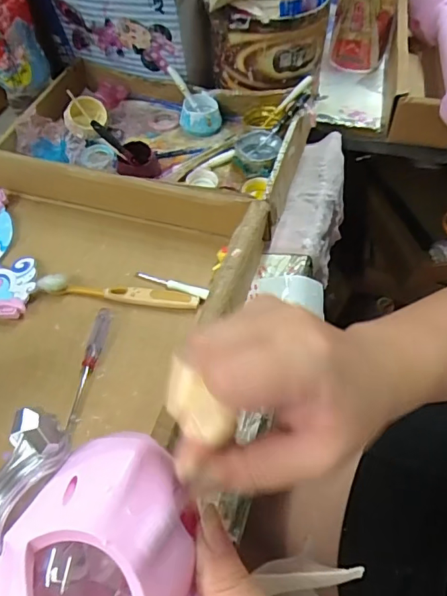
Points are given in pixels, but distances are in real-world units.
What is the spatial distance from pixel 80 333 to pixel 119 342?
36 mm

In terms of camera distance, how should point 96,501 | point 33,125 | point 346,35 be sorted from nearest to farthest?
point 96,501, point 33,125, point 346,35

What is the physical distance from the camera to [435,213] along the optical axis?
2.656 ft

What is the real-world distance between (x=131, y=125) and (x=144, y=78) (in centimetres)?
6.2

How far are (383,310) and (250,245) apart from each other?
58.7 cm

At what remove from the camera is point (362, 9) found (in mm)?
553

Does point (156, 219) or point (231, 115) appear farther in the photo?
point (231, 115)

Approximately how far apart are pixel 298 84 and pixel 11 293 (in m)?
0.36

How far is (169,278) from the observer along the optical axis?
1.354ft

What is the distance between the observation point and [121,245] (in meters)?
0.44

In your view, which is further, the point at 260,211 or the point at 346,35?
the point at 346,35

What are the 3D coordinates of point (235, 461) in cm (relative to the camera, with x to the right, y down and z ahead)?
(0.5, 6.2, 18.2)

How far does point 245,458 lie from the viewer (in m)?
0.18

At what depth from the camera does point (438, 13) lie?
1.865ft

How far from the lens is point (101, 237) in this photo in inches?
17.62

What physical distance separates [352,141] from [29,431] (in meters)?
0.50

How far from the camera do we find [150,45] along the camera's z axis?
1.663 ft

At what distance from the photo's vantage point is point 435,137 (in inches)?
19.73

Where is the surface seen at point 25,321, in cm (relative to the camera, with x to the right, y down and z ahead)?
(-16.4, 1.9, 39.2)

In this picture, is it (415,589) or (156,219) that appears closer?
(415,589)

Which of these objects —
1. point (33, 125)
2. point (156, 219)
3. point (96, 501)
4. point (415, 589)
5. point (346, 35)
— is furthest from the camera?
point (346, 35)

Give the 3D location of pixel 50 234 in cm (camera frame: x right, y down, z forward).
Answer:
(-16.7, -6.1, 45.3)

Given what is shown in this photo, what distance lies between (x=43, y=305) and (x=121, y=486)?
0.26m
